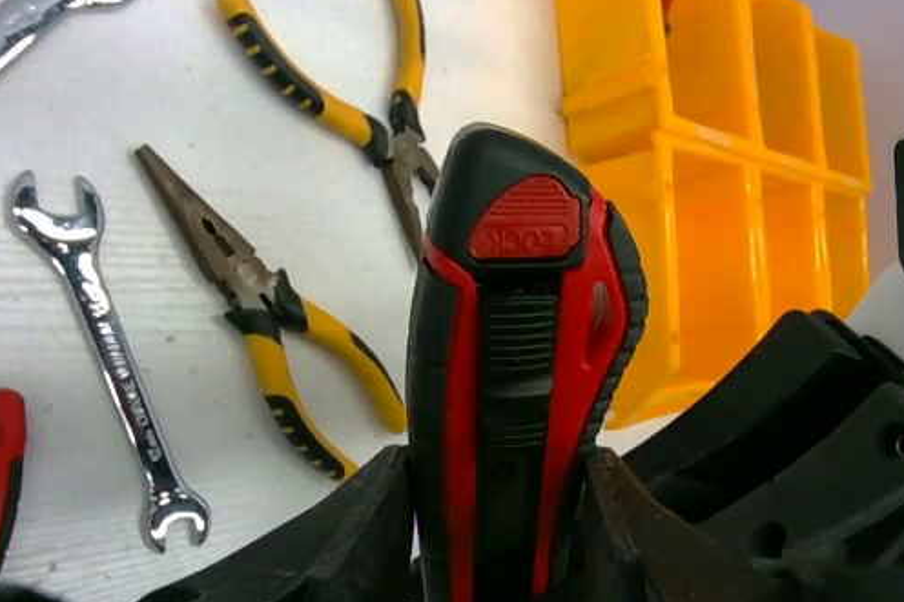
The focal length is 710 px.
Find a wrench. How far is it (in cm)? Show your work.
Pixel: (68, 238)
Endpoints: (58, 216), (168, 529)
Size in pixels = sqrt((168 - 58)**2 + (529 - 216)**2) = 332 px
Actual size ~ 12.3 cm
Depth = focal length * actual size / size in pixels = 710 * 12.3 / 332 = 26.3 cm
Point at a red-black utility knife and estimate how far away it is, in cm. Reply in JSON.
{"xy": [529, 309], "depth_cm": 11.4}
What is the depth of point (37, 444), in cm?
24.7
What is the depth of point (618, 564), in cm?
8.6
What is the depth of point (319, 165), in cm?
33.1
